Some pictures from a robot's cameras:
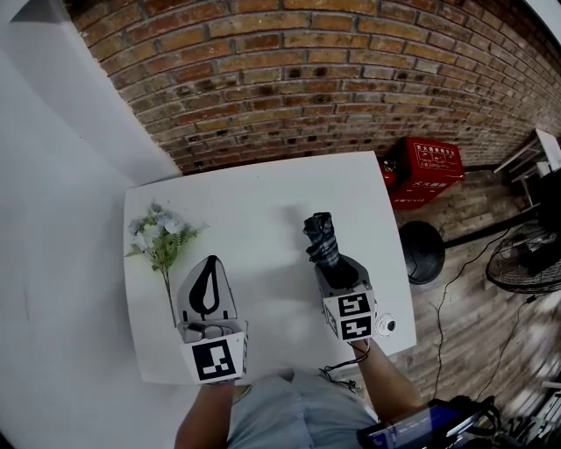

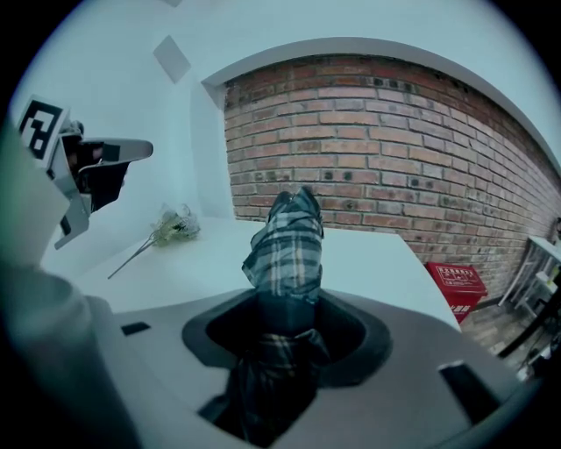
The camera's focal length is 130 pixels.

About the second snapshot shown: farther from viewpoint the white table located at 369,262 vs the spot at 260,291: The white table located at 369,262
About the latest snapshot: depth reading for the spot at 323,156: 49.9 centimeters
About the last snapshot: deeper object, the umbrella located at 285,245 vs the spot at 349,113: The spot at 349,113
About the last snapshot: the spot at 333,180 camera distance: 51.9 centimeters
